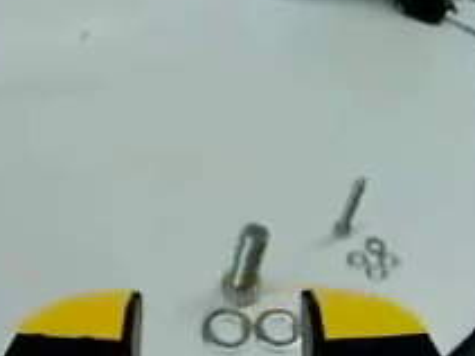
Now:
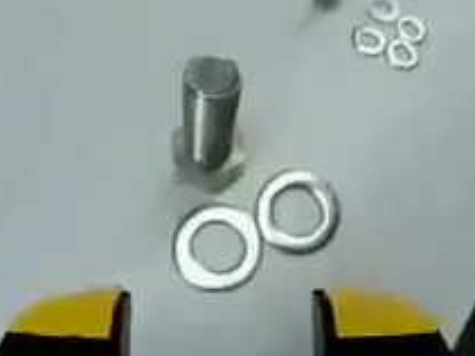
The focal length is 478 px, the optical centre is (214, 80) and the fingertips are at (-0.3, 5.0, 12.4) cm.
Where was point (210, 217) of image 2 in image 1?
[230, 316]
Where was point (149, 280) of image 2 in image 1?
[187, 336]
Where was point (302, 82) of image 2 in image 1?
[308, 271]
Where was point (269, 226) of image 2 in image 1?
[263, 331]
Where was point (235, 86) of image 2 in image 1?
[265, 239]
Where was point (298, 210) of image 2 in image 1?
[285, 327]
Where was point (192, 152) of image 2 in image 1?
[233, 277]
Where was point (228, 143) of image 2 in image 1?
[253, 279]
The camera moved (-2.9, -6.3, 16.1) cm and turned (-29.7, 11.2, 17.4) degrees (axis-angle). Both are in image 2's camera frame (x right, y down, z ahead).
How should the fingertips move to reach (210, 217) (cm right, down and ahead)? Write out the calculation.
Match in image 1: (230, 316)
Lens distortion: too large to triangulate
Depth by eye ≈ 19.3 cm
Right of the camera ≈ -0.1 cm
Down from the camera ≈ 5.7 cm
From the fingertips = (right, down, depth) - fingertips = (-0.1, 5.7, 19.3) - (-0.3, 5.0, 12.4) = (0.2, 0.7, 6.9) cm
Between the fingers? no
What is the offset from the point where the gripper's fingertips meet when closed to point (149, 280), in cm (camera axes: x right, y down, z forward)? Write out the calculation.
Match in image 1: (187, 336)
Lens distortion: too large to triangulate
Depth by eye ≈ 17.8 cm
Right of the camera ≈ -2.6 cm
Down from the camera ≈ 8.0 cm
From the fingertips = (right, down, depth) - fingertips = (-2.6, 8.0, 17.8) - (-0.3, 5.0, 12.4) = (-2.3, 3.0, 5.4) cm
Between the fingers? no
